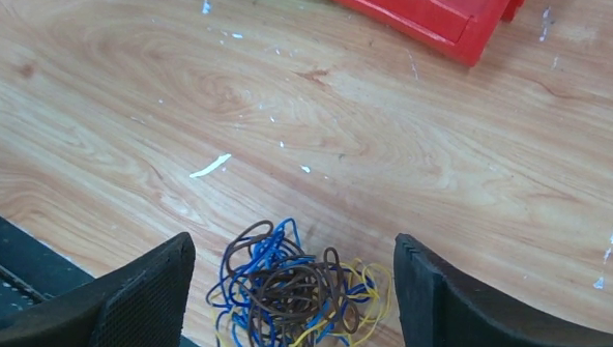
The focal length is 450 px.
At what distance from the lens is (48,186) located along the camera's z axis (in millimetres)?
356

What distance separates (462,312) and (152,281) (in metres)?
0.071

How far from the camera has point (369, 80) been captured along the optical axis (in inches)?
12.39

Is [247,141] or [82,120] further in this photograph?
[82,120]

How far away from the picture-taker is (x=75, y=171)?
0.354 meters

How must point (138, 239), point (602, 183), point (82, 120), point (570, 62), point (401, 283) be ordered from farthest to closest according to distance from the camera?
point (82, 120), point (138, 239), point (570, 62), point (602, 183), point (401, 283)

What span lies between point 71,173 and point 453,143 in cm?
28.9

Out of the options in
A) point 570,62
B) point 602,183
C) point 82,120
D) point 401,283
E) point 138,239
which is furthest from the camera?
point 82,120

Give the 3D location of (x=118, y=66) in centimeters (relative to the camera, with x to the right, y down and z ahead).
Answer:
(-15.5, -8.8, 37.2)

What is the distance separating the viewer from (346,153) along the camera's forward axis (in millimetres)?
304

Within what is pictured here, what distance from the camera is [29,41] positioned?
0.405 metres

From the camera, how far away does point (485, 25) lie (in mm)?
256

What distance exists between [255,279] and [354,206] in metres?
0.091

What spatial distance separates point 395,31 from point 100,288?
0.918 feet

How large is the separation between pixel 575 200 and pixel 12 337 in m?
0.284

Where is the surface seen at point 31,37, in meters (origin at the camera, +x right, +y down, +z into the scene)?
(-0.248, -0.122, 0.406)

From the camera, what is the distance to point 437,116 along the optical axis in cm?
29.6

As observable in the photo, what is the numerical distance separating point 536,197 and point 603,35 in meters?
0.117

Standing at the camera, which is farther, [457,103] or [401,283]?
[457,103]

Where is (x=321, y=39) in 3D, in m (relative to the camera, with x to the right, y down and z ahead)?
(0.011, -0.099, 0.333)

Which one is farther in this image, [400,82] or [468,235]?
[400,82]

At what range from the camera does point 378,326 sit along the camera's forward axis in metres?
0.268

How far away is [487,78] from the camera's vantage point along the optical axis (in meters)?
0.295
